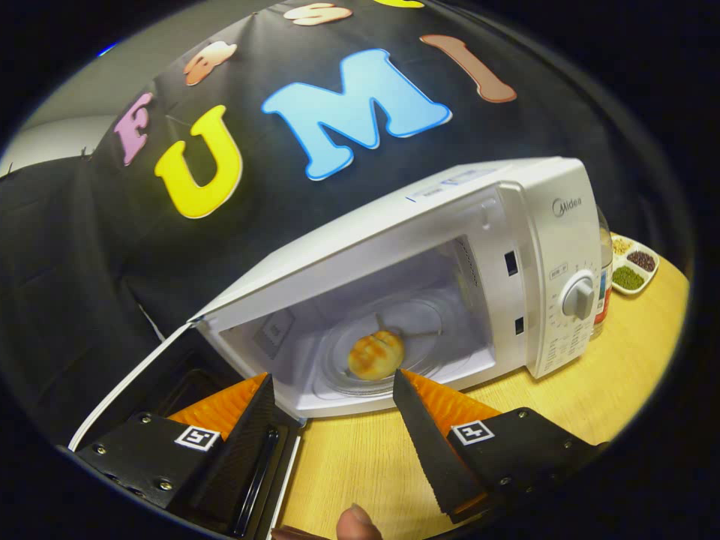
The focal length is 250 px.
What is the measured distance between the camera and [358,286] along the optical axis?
0.464 meters

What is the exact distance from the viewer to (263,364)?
26.0 cm

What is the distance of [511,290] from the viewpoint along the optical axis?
187 millimetres

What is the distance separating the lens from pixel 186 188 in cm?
49.9

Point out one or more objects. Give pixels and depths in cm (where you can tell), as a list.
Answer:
- golden-brown bun [375,354]: 29.1 cm
- glass turntable [401,330]
- bottle [604,277]
- wooden table [596,397]
- white microwave [521,247]: 16.3 cm

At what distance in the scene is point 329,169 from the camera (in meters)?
0.463

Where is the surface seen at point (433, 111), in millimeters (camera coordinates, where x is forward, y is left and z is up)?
(388, -164, 375)

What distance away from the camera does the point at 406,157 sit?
17.27 inches

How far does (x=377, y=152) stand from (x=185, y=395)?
1.735 feet

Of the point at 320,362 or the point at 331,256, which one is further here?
the point at 320,362

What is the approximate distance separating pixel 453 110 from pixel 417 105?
8.0cm

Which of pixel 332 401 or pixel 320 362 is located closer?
pixel 332 401

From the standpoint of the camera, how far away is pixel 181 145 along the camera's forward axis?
17.97 inches

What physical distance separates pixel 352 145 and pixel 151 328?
0.970 metres

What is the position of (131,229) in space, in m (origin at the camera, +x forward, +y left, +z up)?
(0.541, 0.751, 0.172)

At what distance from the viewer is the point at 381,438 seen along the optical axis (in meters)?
0.236

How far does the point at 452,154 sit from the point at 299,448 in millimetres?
651

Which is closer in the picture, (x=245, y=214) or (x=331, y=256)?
(x=331, y=256)
